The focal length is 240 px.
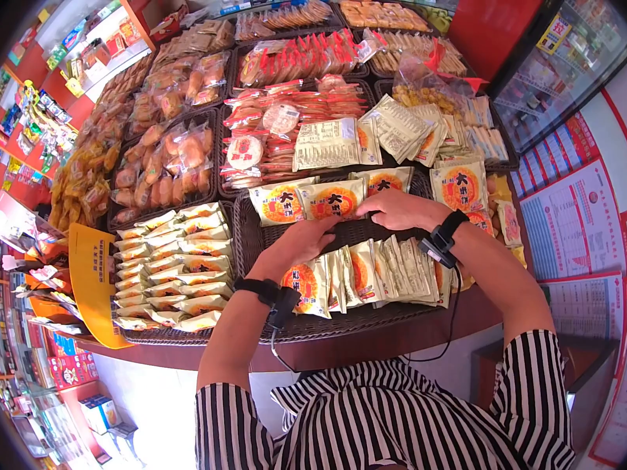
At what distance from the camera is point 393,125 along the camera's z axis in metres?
0.429

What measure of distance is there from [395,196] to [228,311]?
29.7 cm

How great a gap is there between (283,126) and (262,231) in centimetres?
22.8

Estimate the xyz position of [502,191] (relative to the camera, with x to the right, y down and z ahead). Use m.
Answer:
(0.515, -0.125, 0.504)

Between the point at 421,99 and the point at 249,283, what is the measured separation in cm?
61.0

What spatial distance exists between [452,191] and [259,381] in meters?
1.372

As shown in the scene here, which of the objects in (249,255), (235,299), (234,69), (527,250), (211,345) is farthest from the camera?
(527,250)

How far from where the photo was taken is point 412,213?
1.083 feet

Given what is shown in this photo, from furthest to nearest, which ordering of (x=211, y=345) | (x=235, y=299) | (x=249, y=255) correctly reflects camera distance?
1. (x=249, y=255)
2. (x=235, y=299)
3. (x=211, y=345)

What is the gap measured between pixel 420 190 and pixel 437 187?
0.128 ft

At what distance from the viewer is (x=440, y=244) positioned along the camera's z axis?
12.04 inches

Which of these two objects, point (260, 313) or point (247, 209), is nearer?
point (260, 313)

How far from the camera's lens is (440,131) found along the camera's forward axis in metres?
0.419

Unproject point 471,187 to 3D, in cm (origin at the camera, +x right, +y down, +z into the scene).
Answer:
(32.4, -10.2, 41.4)

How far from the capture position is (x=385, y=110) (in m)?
0.438

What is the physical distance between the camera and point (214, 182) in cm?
49.7

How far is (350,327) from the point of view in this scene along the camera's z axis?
0.397 metres

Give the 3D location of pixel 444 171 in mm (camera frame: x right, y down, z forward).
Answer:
(262, -131, 423)

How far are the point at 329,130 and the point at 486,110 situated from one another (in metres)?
0.515

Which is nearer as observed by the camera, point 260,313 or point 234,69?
point 260,313

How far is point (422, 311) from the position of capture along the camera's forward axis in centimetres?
39.6

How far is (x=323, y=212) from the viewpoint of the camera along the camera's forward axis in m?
0.461

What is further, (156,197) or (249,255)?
(156,197)
